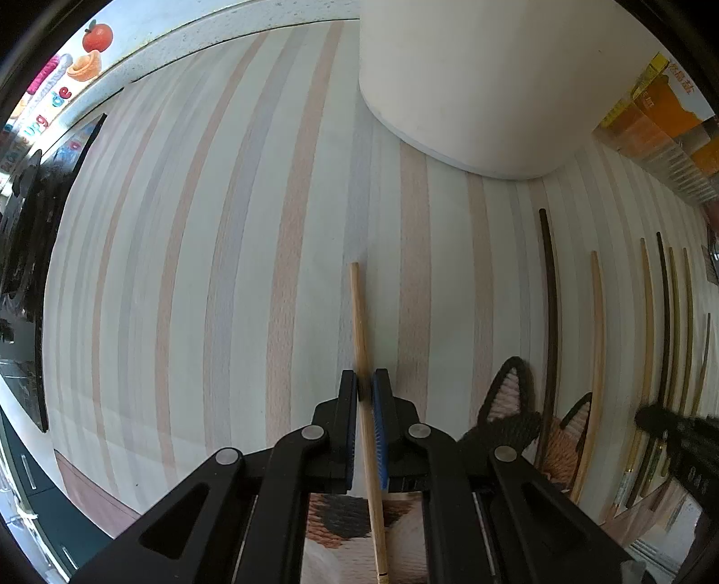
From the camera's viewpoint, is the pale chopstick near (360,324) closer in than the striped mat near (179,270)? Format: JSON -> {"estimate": true}
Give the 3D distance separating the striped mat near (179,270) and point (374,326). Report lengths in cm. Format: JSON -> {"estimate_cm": 13.8}
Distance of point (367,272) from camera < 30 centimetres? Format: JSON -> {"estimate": true}
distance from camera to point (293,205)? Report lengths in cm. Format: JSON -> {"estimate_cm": 16.1}
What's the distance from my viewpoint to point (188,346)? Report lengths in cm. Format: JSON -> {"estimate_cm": 15.4}
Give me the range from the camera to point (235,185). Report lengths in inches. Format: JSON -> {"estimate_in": 6.6}
